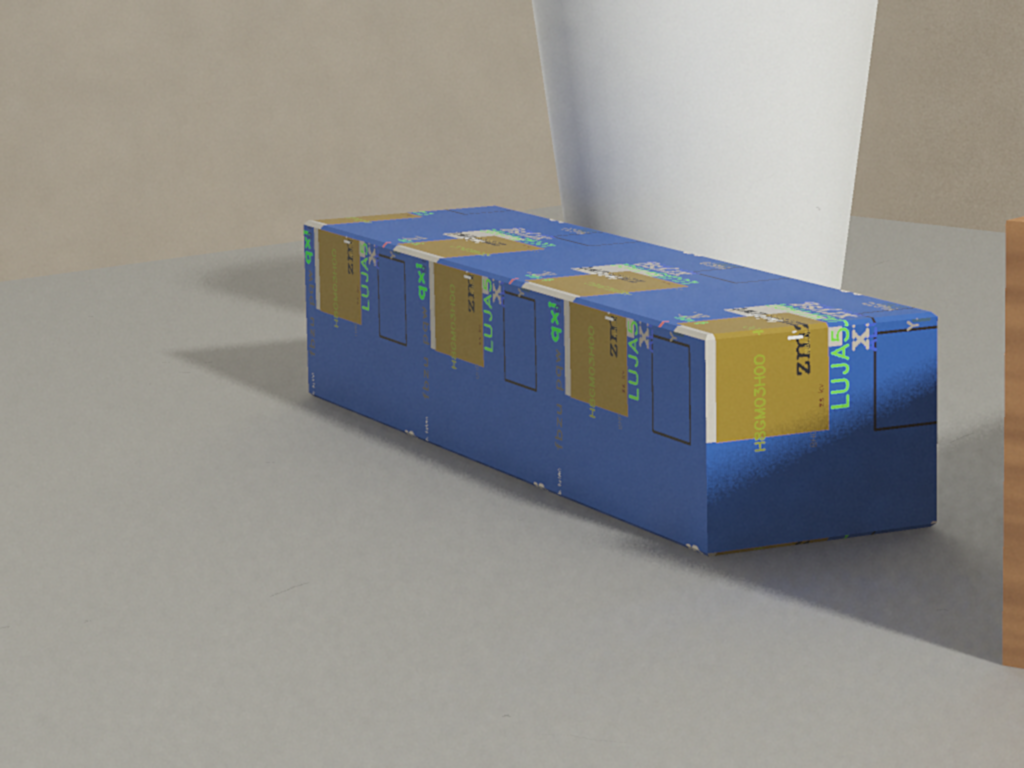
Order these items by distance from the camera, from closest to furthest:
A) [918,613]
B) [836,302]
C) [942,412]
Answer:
[918,613], [836,302], [942,412]

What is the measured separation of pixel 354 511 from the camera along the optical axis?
0.600m

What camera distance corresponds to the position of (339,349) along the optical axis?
69.5cm

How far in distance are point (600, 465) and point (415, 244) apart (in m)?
0.093

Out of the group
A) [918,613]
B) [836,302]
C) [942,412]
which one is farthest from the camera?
[942,412]

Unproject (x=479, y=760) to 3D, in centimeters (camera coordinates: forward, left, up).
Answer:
(44.6, 0.4, -5.1)

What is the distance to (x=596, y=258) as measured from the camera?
642mm

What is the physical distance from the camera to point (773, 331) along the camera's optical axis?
55.8cm

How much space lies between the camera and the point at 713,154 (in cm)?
68.8

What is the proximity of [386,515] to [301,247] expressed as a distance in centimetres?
35.3

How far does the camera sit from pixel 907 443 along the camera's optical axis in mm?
573

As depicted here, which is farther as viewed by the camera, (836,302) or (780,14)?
(780,14)

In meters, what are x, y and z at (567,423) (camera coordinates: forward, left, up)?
(0.601, -0.010, -0.007)

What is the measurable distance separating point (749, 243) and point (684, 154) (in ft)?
0.078

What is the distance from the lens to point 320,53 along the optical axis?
10.824 feet

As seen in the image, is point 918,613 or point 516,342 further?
point 516,342

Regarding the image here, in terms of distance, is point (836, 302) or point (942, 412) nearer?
point (836, 302)

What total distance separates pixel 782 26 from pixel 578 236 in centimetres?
6.1

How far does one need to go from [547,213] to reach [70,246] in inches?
91.15

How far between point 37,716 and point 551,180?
2.918 m

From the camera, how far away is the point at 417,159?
334.0 centimetres

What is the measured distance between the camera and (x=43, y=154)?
10.673 ft

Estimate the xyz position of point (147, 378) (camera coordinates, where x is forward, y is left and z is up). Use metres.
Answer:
(0.738, 0.081, 0.001)
